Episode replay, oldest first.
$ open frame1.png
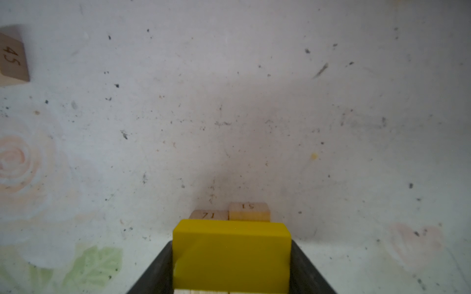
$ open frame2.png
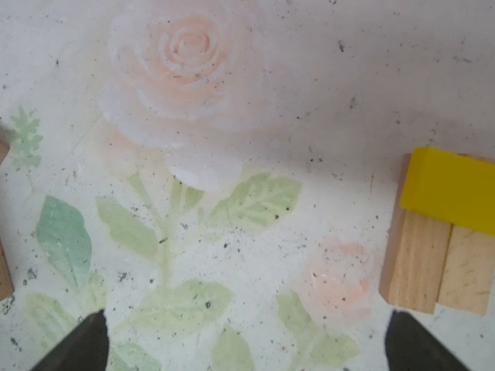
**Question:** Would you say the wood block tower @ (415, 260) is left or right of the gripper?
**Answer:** right

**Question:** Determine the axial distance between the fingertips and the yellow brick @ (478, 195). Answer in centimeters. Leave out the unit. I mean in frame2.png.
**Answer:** 6.4

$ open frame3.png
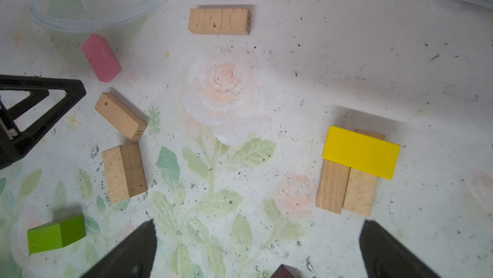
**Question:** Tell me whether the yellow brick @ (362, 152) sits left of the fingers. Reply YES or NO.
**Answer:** NO

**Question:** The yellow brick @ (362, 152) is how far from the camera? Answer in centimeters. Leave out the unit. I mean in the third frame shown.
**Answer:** 19.0

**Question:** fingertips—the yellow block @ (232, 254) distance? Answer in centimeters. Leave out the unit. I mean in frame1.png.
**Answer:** 1.3

